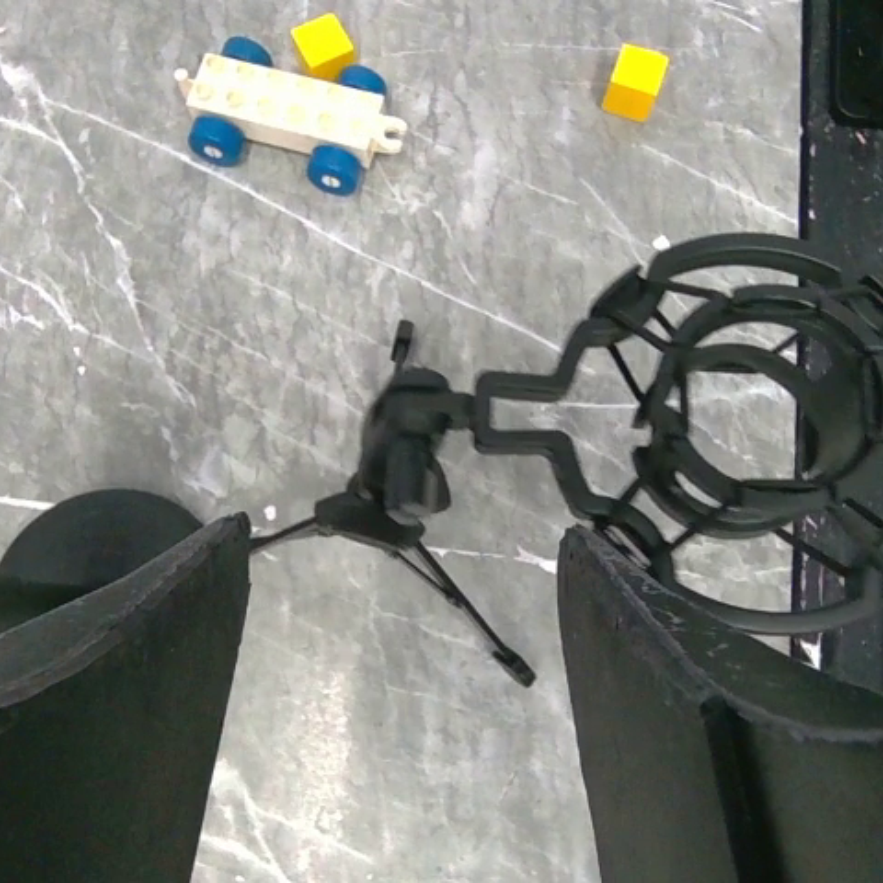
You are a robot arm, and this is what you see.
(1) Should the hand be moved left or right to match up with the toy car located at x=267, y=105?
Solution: Left.
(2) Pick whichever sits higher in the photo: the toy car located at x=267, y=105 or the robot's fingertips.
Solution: The toy car located at x=267, y=105.
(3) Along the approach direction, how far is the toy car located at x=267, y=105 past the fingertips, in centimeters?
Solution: About 30.3 centimeters.
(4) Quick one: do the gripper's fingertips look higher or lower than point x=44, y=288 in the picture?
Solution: Lower.
